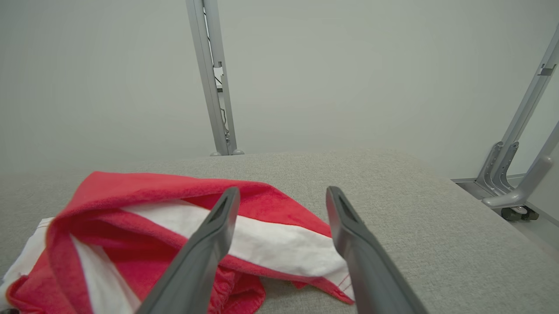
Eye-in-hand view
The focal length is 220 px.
Q1. Is the camera more than 5 centimeters away from the garment at pixel (144, 218)? (yes/no)
A1. Yes.

Q2. What's the camera depth reading for pixel (210, 267)? Reply in plain English.
A2. The camera's distance to pixel (210, 267) comes out to 7.0 centimeters.

Q3. What distance is pixel (441, 127) from the camera at? Reply in plain English.
A3. Along the camera's viewing axis, pixel (441, 127) is 74.6 centimeters out.

Q4. Could you tell me how far apart the garment at pixel (144, 218) and pixel (322, 86) really are? Reply in plain English.
A4. The estimated distance from pixel (322, 86) to the garment at pixel (144, 218) is 64.3 centimeters.

Q5. Determine the distance from pixel (453, 106) to pixel (350, 132). Reply in plain English.
A5. Pixel (350, 132) lies at a distance from pixel (453, 106) of about 36.0 centimeters.

Q6. dist pixel (479, 228) to pixel (210, 267)? Reply in plain English.
A6. The distance from pixel (479, 228) to pixel (210, 267) is 30.0 centimeters.

Q7. Taking depth into account, what's the distance between pixel (441, 127) and pixel (388, 72)? Reply in plain English.
A7. The distance of pixel (441, 127) from pixel (388, 72) is about 30.4 centimeters.

